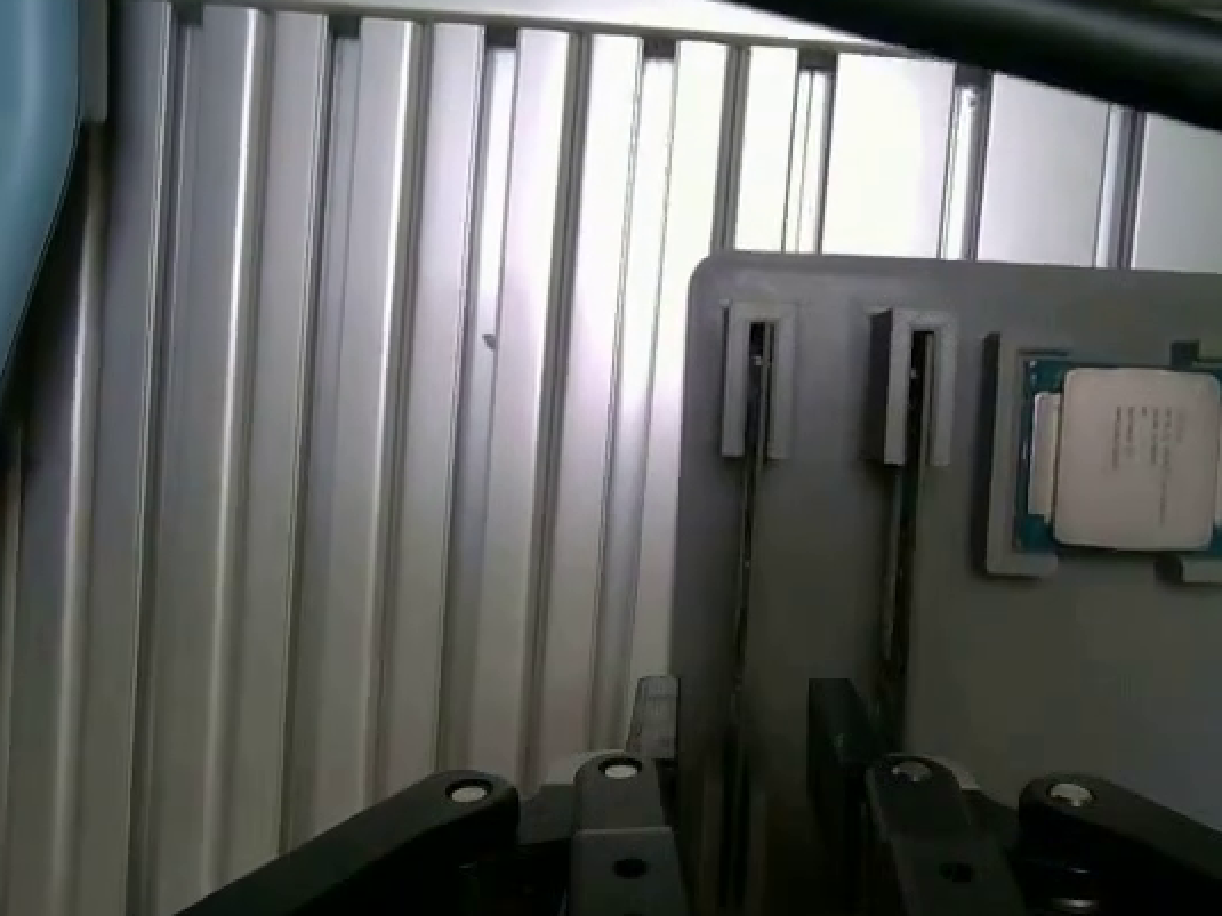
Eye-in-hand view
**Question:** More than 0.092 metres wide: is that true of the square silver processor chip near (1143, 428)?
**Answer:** No

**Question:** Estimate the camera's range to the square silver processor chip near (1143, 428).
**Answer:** Somewhere near 0.208 metres.

